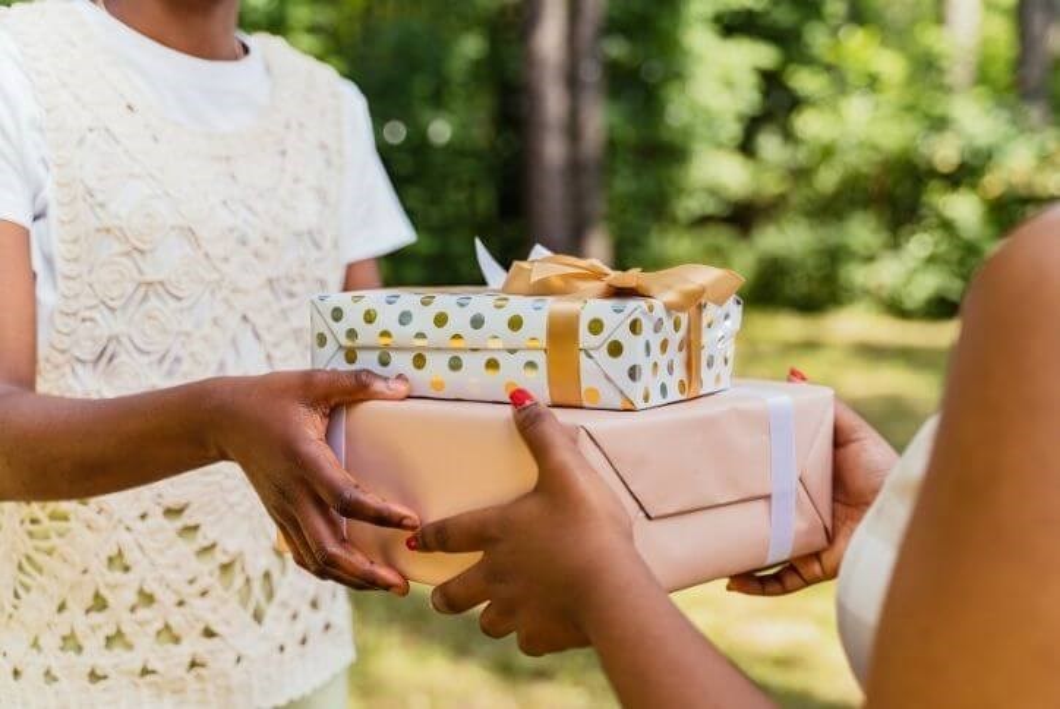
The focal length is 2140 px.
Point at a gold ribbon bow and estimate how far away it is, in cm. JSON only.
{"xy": [612, 284], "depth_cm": 136.1}
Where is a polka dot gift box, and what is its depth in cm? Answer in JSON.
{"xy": [543, 336], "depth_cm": 132.6}
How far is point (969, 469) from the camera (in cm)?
101.9
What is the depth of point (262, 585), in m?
1.66
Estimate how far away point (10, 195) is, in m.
1.49
